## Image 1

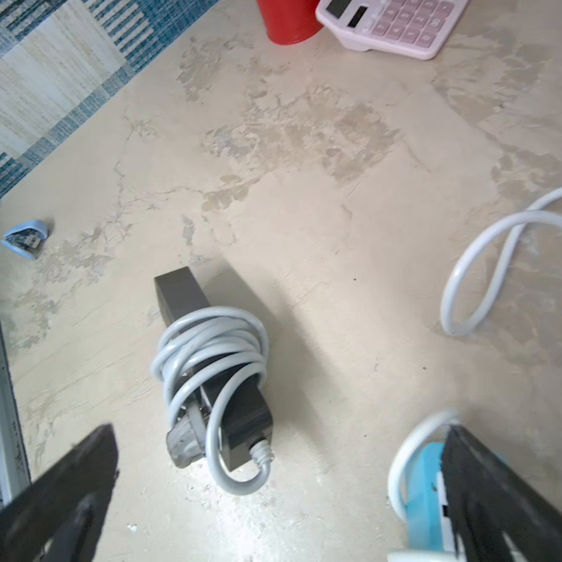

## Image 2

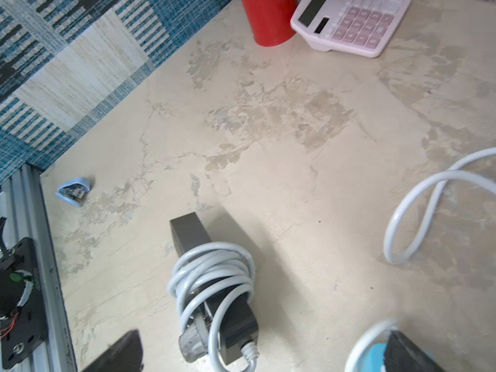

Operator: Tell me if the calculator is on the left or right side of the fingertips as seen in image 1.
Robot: Right.
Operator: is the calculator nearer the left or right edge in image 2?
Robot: Right.
